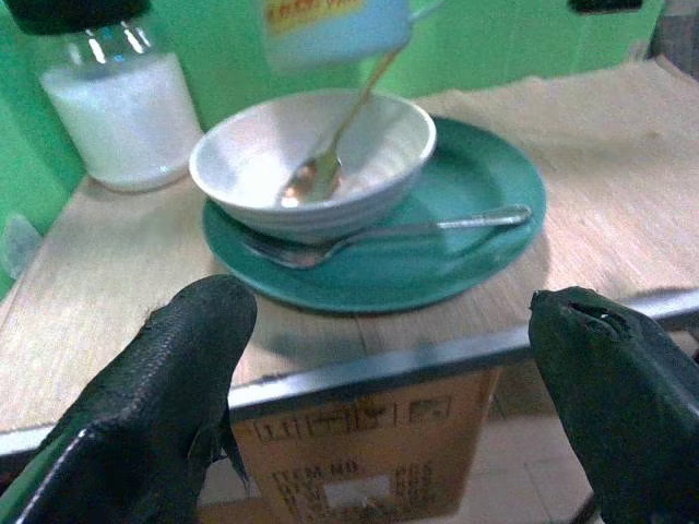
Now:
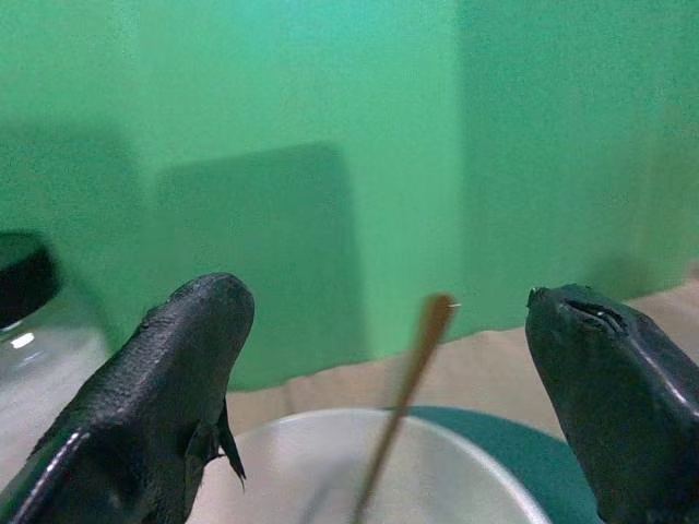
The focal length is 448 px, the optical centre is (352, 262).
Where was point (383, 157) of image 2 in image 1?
out of view
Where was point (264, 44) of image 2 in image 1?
out of view
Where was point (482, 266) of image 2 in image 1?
[450, 32]
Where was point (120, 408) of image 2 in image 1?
on the gripper
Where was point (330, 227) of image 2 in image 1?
out of view
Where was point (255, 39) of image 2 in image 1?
out of view
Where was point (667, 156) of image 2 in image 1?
out of view
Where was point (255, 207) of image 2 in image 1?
out of view
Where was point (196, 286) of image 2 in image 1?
on the gripper
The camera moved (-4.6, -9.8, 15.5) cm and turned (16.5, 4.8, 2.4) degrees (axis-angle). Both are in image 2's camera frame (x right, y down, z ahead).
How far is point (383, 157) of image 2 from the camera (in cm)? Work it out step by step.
In image 1: out of view, so can't triangulate
Depth by eye ≈ 28.1 cm
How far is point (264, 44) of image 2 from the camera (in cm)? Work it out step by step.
In image 1: out of view, so can't triangulate
Depth by eye ≈ 24.1 cm
